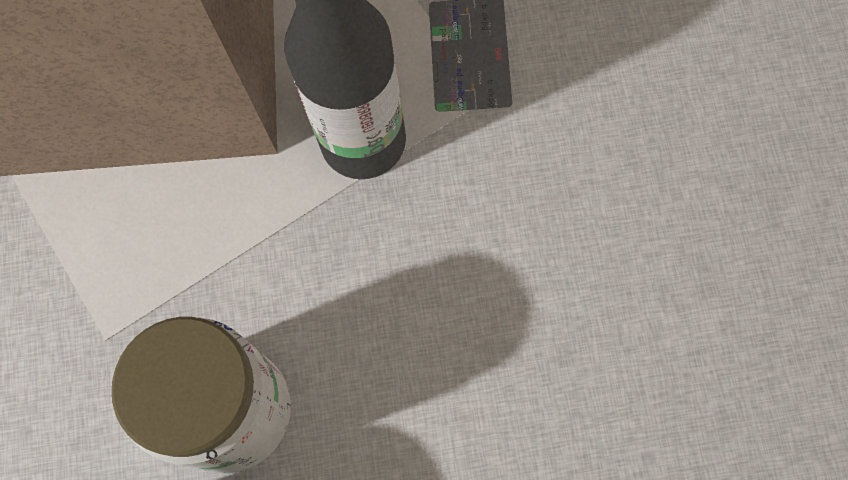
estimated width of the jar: 7.8 cm
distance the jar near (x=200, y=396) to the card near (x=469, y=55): 31.4 cm
